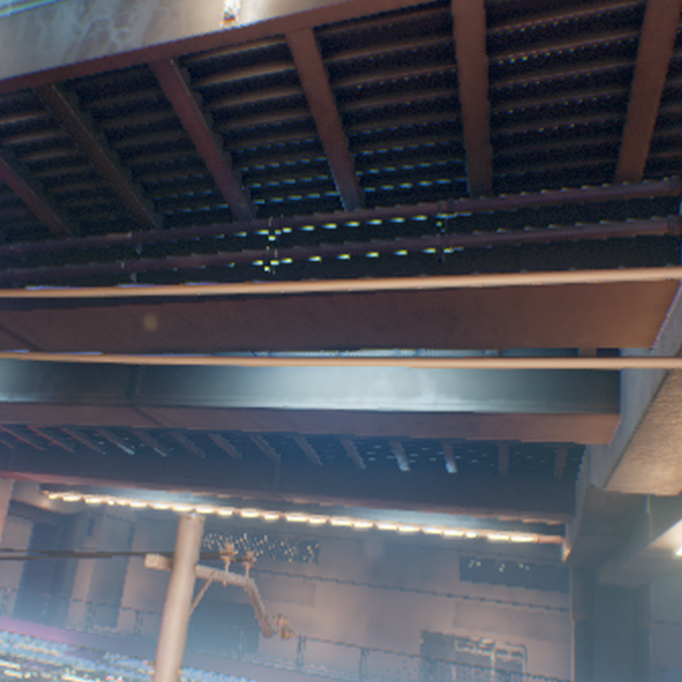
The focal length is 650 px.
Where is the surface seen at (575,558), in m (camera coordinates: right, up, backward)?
(9.58, -9.26, -28.00)

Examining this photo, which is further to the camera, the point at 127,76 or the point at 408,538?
the point at 408,538

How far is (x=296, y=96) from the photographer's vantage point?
8.69m

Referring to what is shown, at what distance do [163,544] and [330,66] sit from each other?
47115mm

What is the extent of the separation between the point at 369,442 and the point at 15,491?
2163cm

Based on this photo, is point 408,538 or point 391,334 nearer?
point 391,334

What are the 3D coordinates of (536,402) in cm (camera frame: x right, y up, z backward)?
(390, -136, -1405)

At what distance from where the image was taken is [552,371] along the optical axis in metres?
14.3

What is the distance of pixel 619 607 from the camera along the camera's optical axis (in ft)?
100

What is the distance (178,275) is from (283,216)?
1.98 meters

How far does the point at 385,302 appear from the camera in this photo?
393 inches

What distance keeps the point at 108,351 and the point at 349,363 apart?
37.6 feet

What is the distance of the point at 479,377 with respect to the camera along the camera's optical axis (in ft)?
47.7

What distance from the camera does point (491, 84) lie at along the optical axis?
8418 millimetres

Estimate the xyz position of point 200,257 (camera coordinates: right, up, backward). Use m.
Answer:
(-2.28, 1.28, -10.34)

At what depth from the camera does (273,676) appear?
23.8 m

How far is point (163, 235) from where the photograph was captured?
10.7 meters

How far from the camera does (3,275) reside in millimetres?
11330

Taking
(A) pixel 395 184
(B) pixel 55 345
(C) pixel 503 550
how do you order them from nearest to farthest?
(A) pixel 395 184, (B) pixel 55 345, (C) pixel 503 550

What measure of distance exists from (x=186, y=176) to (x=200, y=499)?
25419 millimetres

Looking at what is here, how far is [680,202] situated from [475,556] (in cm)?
3858

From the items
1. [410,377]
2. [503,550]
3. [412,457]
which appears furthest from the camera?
[503,550]

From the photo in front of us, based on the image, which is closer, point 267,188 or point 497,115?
point 497,115
